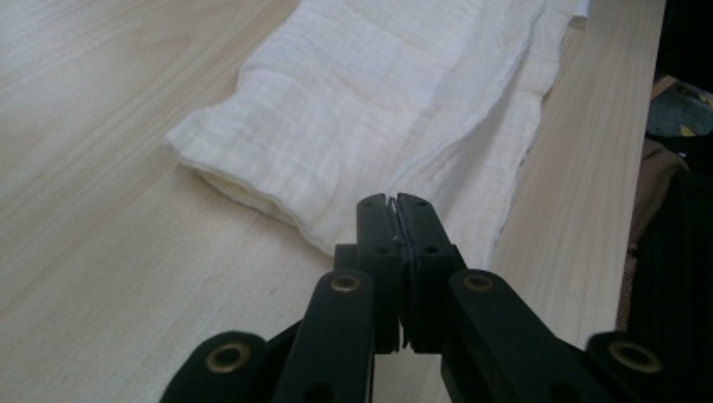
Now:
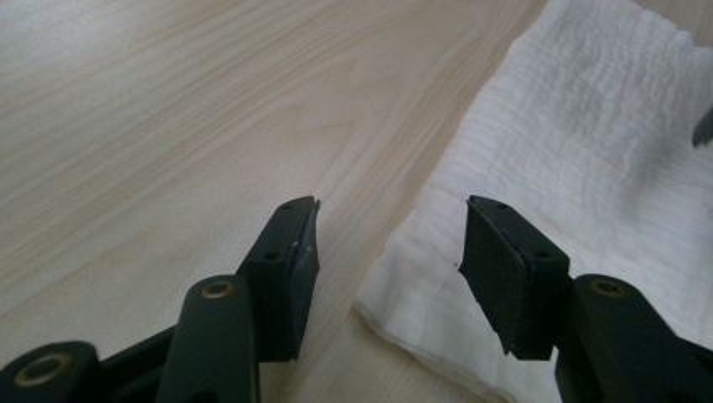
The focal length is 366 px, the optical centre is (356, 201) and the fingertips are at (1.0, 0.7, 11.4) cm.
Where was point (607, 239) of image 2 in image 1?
[401, 101]
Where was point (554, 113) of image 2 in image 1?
[367, 9]
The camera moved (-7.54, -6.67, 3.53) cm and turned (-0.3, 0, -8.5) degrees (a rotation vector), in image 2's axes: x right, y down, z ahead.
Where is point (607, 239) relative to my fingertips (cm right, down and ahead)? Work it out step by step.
In image 1: (401, 101)
Lens distortion: small
Without the rotation = (401, 101) rotated by (0.3, 0, 8.5) degrees = (416, 107)
Disparity in x = 416 - 607 = -191 px
Pixels from centre = 416 - 356 = 60 px
Depth = (focal length * move right - pixels from centre * move ahead) / disparity = (366 * (-7.54) - 60 * 3.53) / (-191) = (-2759.64 - 211.8) / (-191) = -2971.44 / (-191) = 15.6 cm
Right of the camera = (x - centre x) * depth / focal length = (607 - 356) * 15.6 / 366 = 10.7 cm
Down from the camera = (y - centre y) * depth / focal length = (239 - 201) * 15.6 / 366 = 1.6 cm
Offset = (right, down, depth) - fingertips = (10.7, 1.6, 15.6) - (1.0, 0.7, 11.4) = (9.7, 0.9, 4.2) cm
Is that point where the fingertips would close? no
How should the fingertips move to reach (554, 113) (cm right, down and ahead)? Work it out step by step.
In image 1: (367, 9)
Lens distortion: small
Without the rotation = (367, 9) rotated by (0.3, 0, 8.5) degrees = (396, 10)
Disparity in x = 396 - 554 = -158 px
Pixels from centre = 396 - 356 = 40 px
Depth = (focal length * move right - pixels from centre * move ahead) / disparity = (366 * (-7.54) - 40 * 3.53) / (-158) = (-2759.64 - 141.2) / (-158) = -2900.84 / (-158) = 18.4 cm
Right of the camera = (x - centre x) * depth / focal length = (554 - 356) * 18.4 / 366 = 10.0 cm
Down from the camera = (y - centre y) * depth / focal length = (113 - 201) * 18.4 / 366 = -4.4 cm
Offset = (right, down, depth) - fingertips = (10.0, -4.4, 18.4) - (1.0, 0.7, 11.4) = (9.0, -5.1, 7.0) cm
Is that point where the fingertips would close? no
